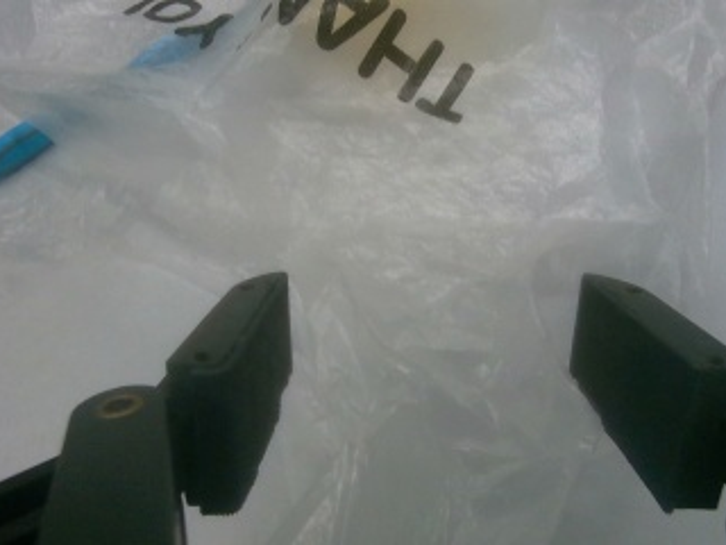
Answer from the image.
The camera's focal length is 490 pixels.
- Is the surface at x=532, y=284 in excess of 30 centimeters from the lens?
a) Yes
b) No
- b
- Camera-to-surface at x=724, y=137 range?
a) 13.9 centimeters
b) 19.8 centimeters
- b
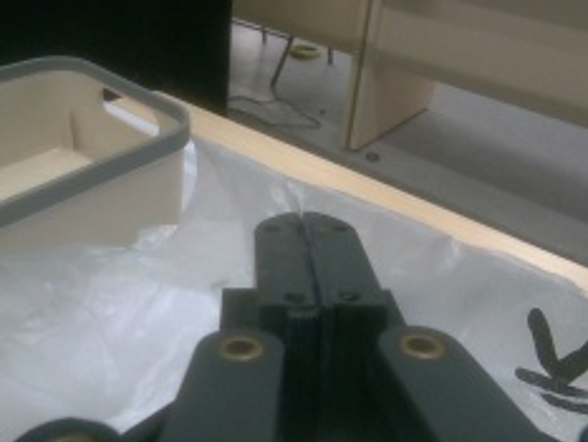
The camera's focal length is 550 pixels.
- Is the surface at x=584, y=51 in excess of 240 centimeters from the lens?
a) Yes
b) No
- b
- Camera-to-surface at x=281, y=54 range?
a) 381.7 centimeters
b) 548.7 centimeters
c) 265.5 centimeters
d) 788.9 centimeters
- c
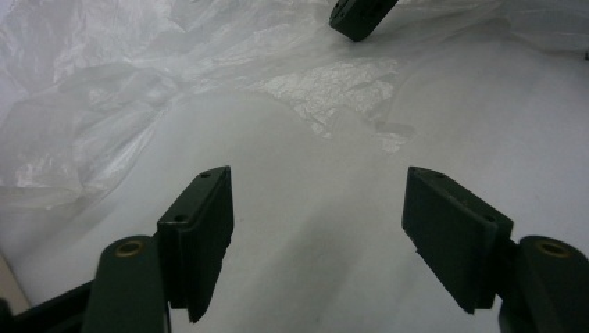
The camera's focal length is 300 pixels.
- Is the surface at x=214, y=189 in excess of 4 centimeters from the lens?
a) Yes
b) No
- a
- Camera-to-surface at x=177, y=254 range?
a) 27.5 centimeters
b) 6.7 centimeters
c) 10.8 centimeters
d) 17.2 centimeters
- b
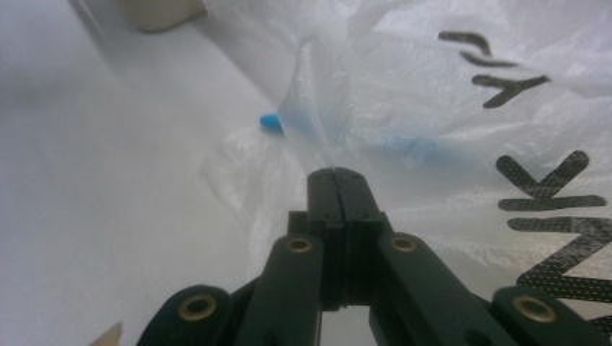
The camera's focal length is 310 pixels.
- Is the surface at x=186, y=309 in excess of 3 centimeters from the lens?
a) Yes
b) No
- a
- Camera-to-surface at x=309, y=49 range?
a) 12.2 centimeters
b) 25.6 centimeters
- b
